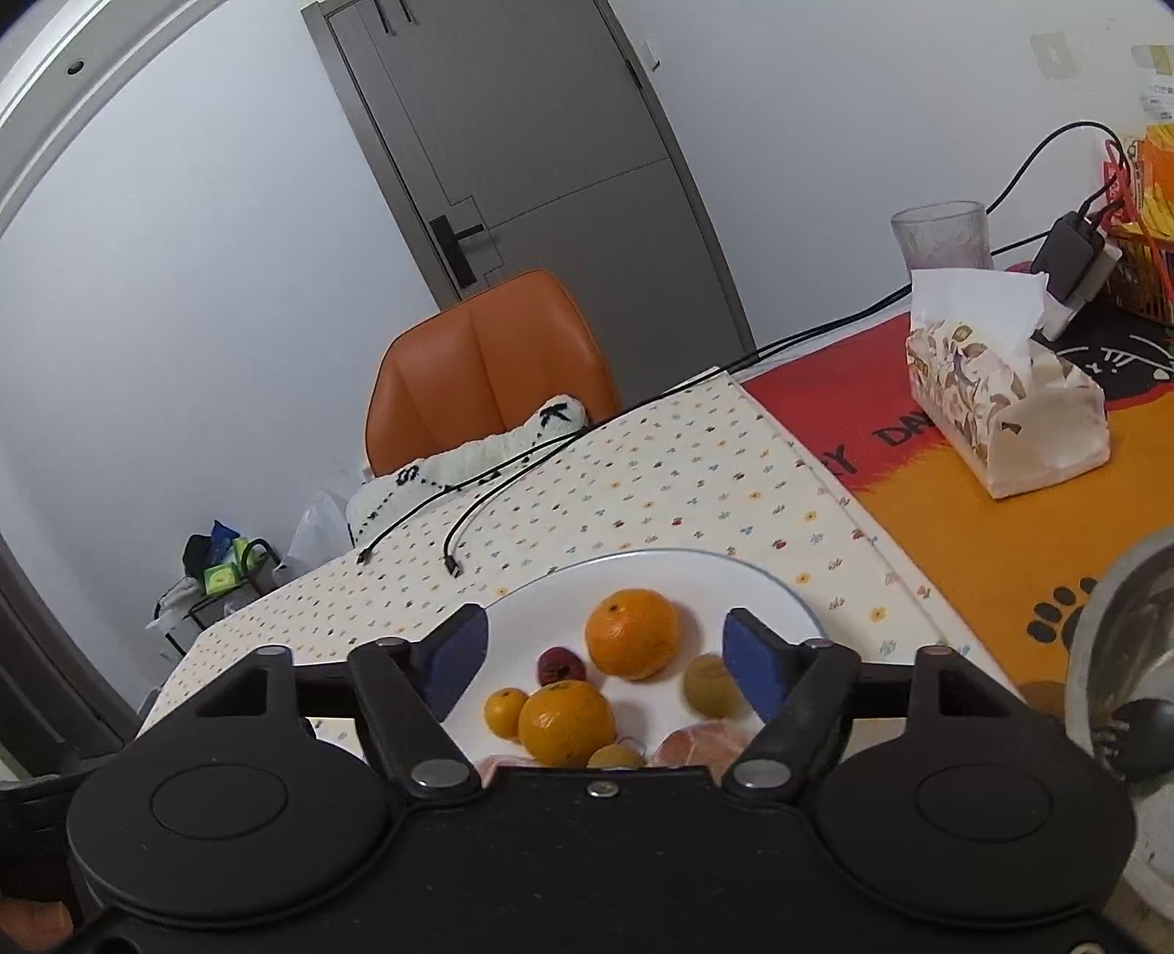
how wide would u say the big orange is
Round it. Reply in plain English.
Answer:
4 centimetres or so.
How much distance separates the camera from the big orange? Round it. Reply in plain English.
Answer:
Close to 23 centimetres.
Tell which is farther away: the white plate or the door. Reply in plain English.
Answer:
The door is more distant.
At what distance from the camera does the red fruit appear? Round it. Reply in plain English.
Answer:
Estimated at 24 centimetres.
